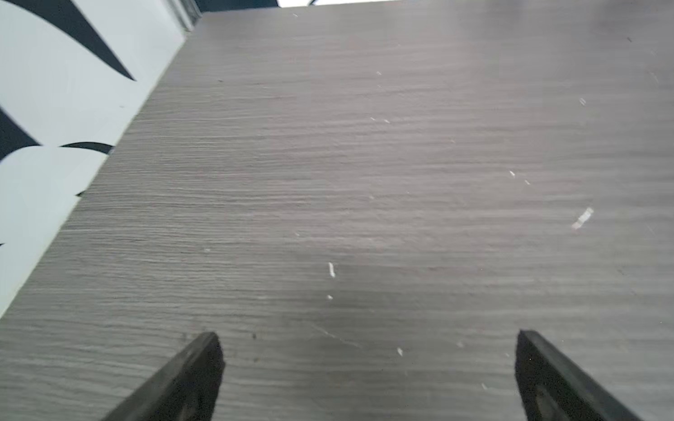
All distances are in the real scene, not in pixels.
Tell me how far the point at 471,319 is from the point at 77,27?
0.494m

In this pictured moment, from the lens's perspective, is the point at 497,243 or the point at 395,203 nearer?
the point at 497,243

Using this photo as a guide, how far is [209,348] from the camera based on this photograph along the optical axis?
10.3 centimetres

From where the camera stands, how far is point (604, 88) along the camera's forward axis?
0.262 m

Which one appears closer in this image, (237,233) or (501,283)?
(501,283)

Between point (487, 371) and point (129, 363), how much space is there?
225 mm

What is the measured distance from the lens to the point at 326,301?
8.46 inches

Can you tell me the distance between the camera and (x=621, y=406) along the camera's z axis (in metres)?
0.059

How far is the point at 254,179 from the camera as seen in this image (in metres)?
0.281

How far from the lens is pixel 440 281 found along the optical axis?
0.678ft

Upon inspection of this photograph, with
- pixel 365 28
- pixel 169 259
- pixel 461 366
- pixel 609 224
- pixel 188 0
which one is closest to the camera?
pixel 461 366

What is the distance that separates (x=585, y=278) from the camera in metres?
0.189

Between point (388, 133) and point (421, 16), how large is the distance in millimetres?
204

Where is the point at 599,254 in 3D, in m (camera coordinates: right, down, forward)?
(0.180, 0.028, 0.194)

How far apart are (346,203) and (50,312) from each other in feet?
0.750

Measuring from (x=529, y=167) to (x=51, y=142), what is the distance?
47.5 centimetres

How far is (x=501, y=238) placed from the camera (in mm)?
212

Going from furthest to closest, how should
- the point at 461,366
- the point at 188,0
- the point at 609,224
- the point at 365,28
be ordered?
the point at 188,0 > the point at 365,28 > the point at 609,224 > the point at 461,366

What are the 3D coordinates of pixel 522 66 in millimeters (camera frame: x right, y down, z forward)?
(201, -145, 296)

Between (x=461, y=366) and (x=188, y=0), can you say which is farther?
(x=188, y=0)

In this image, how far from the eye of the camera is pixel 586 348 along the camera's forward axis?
0.172 m

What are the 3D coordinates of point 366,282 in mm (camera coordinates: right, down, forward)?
(22, 46, 216)

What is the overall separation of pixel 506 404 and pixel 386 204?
138 millimetres
